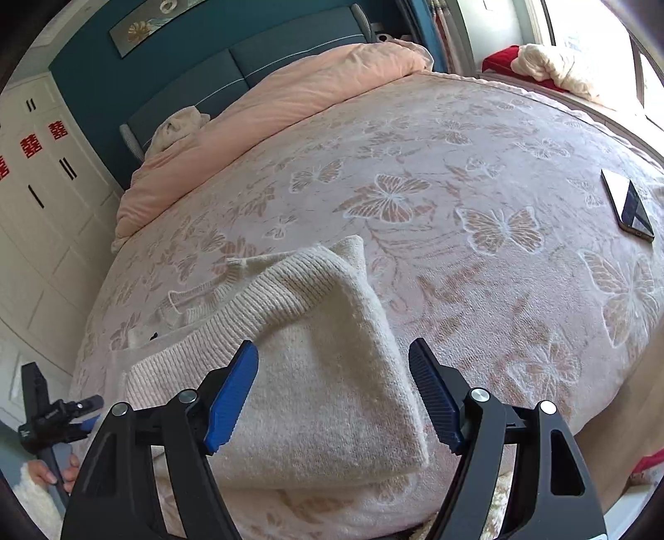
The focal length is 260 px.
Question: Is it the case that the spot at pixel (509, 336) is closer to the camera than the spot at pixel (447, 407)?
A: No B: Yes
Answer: A

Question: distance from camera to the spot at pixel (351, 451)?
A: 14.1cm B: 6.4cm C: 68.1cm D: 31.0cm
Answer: A

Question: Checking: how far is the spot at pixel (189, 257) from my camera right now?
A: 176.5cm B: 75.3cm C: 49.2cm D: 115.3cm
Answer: C

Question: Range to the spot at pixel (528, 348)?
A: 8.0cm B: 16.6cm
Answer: B

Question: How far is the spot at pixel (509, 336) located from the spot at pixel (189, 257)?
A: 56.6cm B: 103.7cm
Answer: A

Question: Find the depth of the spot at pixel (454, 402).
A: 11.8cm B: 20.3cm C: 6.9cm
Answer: C

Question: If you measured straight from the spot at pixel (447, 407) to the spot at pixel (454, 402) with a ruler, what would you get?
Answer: 0.3cm

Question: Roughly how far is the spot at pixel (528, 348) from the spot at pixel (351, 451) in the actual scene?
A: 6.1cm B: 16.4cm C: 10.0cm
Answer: B

